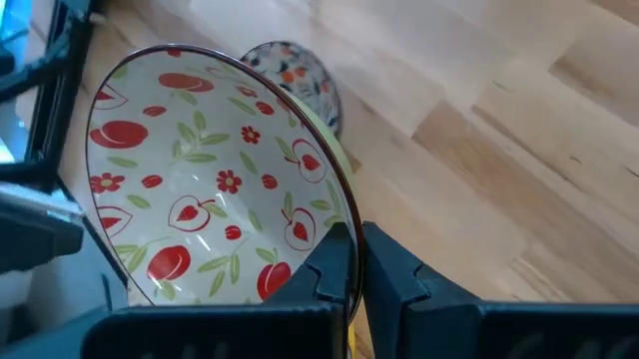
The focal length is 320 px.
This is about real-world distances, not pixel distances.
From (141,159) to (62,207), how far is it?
0.546 meters

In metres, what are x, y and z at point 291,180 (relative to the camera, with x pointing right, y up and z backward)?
(-0.016, 0.000, -0.149)

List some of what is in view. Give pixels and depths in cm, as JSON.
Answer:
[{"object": "red-patterned bowl", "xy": [216, 215], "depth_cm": 16.3}]

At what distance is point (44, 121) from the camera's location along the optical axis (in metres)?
0.550

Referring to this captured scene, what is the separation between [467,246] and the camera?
0.824ft

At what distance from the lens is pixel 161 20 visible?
0.396m

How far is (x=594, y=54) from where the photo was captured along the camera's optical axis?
0.200m

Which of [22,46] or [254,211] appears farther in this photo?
[22,46]

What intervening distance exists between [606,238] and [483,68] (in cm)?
13.9

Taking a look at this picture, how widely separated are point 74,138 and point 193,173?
0.528m

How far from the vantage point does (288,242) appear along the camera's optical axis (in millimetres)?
156

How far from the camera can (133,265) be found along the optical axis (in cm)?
14.7

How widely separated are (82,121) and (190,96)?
51.7 cm

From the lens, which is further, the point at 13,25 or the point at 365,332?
the point at 13,25

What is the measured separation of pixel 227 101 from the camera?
13.3 centimetres

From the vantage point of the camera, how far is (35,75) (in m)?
0.460

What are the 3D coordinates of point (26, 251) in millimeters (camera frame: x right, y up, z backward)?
(-96, -23, -103)

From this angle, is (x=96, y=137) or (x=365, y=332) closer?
(x=96, y=137)
